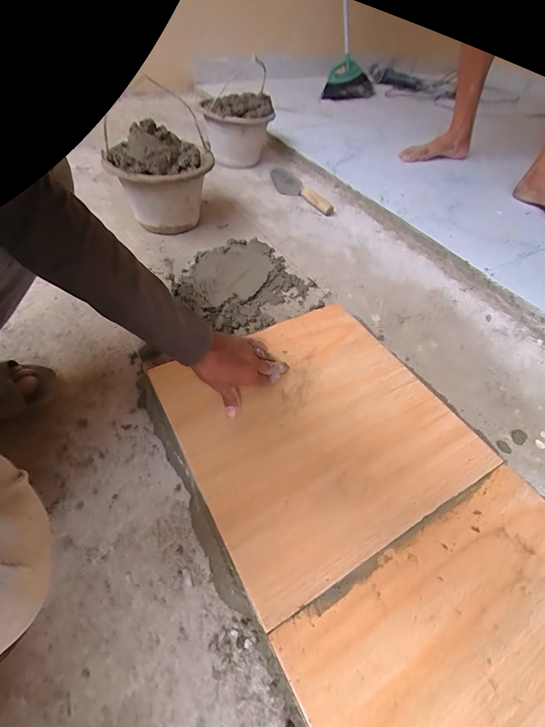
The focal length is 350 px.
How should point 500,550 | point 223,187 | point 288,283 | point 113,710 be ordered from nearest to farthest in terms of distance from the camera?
point 113,710
point 500,550
point 288,283
point 223,187

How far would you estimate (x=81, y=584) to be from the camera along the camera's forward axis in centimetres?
41.0

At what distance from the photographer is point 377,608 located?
0.388 m

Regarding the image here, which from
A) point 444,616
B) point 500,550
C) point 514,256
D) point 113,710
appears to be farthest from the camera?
point 514,256

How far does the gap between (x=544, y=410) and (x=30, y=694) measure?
0.807m

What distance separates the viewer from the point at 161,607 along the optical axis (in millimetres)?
402

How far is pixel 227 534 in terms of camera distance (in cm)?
42.6

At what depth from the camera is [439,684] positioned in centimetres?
35.1

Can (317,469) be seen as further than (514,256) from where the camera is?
No

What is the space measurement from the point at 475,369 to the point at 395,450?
291 millimetres

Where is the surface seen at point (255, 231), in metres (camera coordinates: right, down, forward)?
(-0.048, -0.369, 0.990)

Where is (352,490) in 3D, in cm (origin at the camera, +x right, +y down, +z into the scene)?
(10.8, 17.1, 47.4)

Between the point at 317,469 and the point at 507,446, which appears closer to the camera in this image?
the point at 317,469

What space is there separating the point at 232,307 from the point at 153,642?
0.550m

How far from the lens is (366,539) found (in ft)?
1.412

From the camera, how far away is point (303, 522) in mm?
444

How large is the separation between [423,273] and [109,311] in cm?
75.1

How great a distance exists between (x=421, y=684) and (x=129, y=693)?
0.292 meters

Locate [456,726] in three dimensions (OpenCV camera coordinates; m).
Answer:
(0.173, 0.342, 0.332)

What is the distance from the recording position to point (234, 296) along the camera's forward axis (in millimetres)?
757

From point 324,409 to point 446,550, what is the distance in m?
0.238

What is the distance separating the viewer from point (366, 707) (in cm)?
33.7

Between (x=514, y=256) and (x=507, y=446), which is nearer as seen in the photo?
(x=507, y=446)
